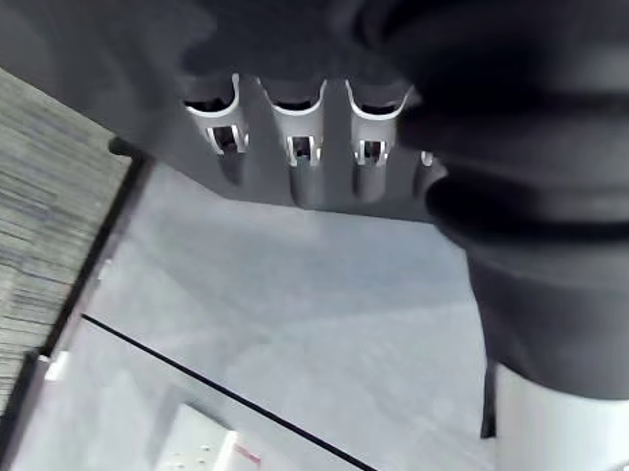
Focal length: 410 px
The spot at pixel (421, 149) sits 2.7 in from the camera.
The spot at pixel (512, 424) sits 3.3 in from the camera.
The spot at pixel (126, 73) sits 8.4 in from the camera.
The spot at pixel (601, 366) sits 2.7 in from the camera.
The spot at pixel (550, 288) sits 2.5 in from the camera.
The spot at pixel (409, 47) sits 2.4 in from the camera.
